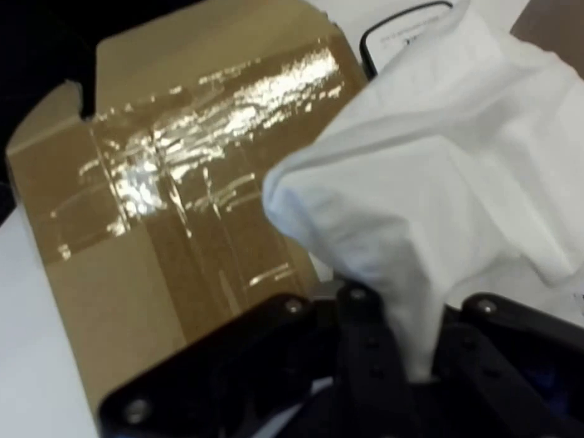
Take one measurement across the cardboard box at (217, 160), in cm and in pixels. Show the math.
Real span: about 15.6 cm
Edge pixels: (42, 258), (366, 79)
Span in pixels = sqrt((366 - 42)^2 + (258 - 79)^2) = 370 px
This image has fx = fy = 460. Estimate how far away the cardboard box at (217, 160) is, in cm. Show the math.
Distance = focal length * real span / span in pixels = 460 * 15.6 / 370 = 19.4 cm
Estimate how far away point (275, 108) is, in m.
0.198
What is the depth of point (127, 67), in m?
0.203
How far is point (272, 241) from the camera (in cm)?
18.8
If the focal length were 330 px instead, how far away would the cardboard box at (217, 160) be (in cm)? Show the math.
Distance = focal length * real span / span in pixels = 330 * 15.6 / 370 = 13.9 cm
